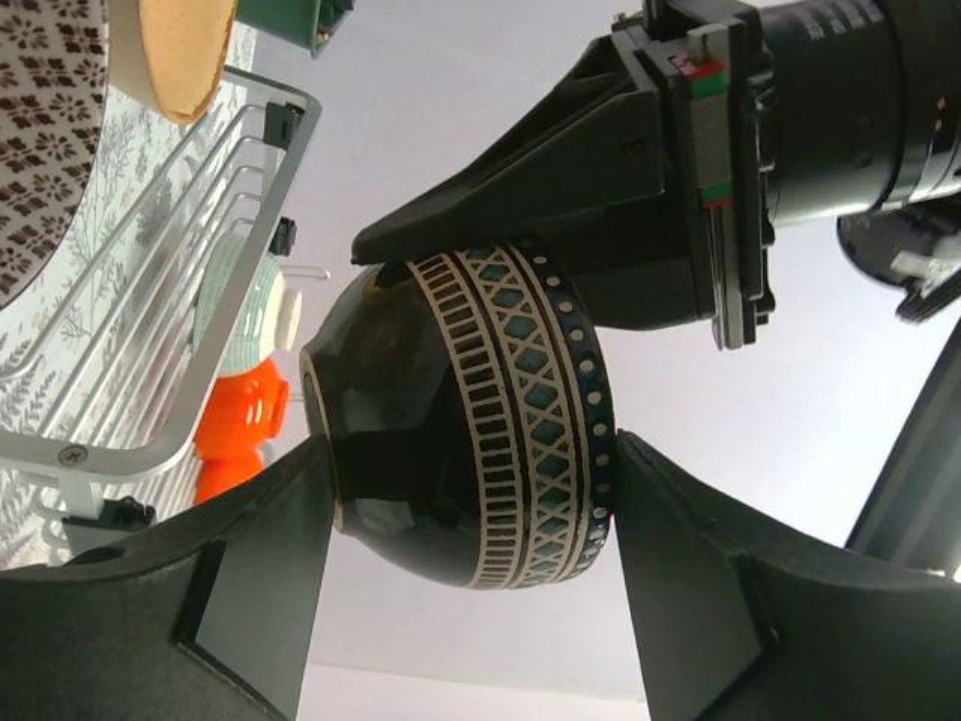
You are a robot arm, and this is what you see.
Determine the left-right offset of the beige bowl near <168, 44> from the fingertips. No need to be exact. Reply in plain English.
To line the gripper up with the beige bowl near <168, 44>, it needs to move 11 centimetres left.
Where's the dish rack near <131, 404> relative to the claw, left or right? Reply in plain English.
With respect to the fingers, the dish rack near <131, 404> is located on the left.
If we only count the gripper's forward direction, how far is the dish rack near <131, 404> from the fingertips? No need to be exact. Reply in plain English.
Moving straight along its axis, the tool tip reaches the level of the dish rack near <131, 404> after 18 centimetres.
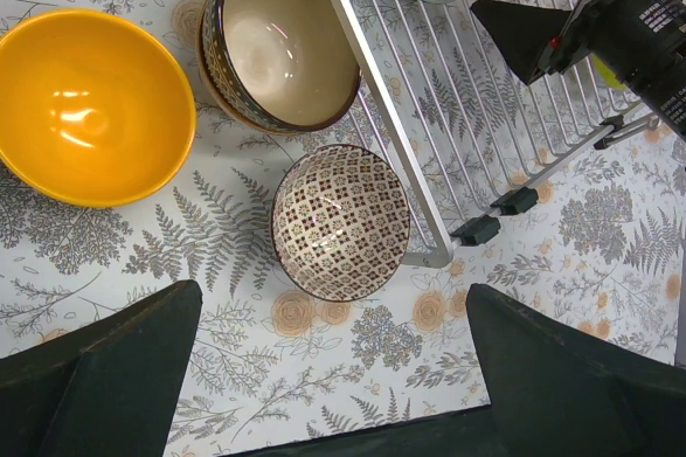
Determine the left-right offset of the orange-yellow bowl near <87, 104> from the fingertips. No need to be exact. Reply in plain English.
To line the gripper up with the orange-yellow bowl near <87, 104>, it needs to move 16 centimetres left.
Where's the dish rack near <471, 138> relative to the claw, left or right? Reply in plain English.
With respect to the fingers, the dish rack near <471, 138> is located on the right.
If we only count the gripper's forward direction, how far is the dish rack near <471, 138> from the fingertips? No need to be exact. Reply in plain English.
Moving straight along its axis, the tool tip reaches the level of the dish rack near <471, 138> after 30 centimetres.
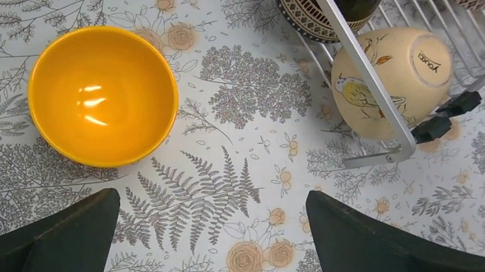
Determine the left-right offset of the orange-yellow bowl near <103, 88> from the fingertips. No need to be exact. Reply in plain English.
To line the gripper up with the orange-yellow bowl near <103, 88>, it needs to move 10 centimetres left.
Where's the beige bowl near <411, 59> relative to the claw, left or right? Reply in plain English.
With respect to the fingers, the beige bowl near <411, 59> is located on the right.
If we only count the gripper's forward direction, how far is the beige bowl near <411, 59> from the fingertips? No need to be exact. Reply in plain English.
Moving straight along its axis, the tool tip reaches the level of the beige bowl near <411, 59> after 16 centimetres.
